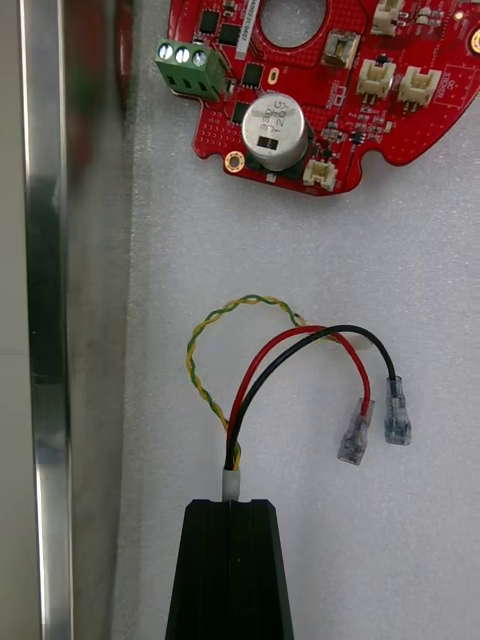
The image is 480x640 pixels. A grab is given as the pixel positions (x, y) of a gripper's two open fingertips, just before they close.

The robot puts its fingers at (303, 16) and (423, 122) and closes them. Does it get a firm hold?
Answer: No

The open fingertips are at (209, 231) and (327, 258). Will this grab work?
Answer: No

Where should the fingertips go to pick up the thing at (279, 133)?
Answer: [[222, 181], [350, 116]]

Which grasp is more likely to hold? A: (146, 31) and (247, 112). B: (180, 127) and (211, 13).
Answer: B

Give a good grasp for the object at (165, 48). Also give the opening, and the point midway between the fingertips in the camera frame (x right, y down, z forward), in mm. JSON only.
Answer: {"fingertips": [[181, 132], [210, 8]], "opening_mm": 34, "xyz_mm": [-10, -71, 113]}

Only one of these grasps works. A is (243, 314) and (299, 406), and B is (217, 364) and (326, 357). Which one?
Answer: A

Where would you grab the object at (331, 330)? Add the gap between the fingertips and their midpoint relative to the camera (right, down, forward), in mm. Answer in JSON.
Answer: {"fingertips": [[264, 314], [307, 385]], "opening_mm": 26, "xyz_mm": [17, 10, 123]}

